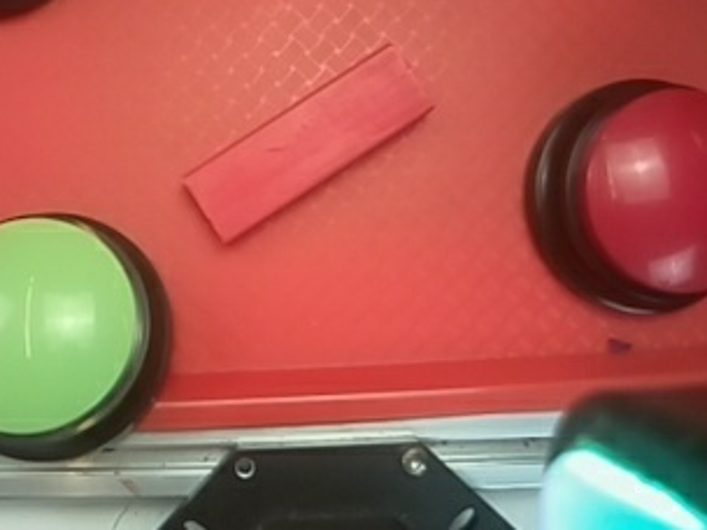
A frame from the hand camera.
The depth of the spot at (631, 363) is 32 cm.
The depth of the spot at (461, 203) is 32 cm.
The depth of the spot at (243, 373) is 31 cm.
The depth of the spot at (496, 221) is 32 cm.
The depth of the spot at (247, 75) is 31 cm.
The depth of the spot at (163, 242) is 30 cm.
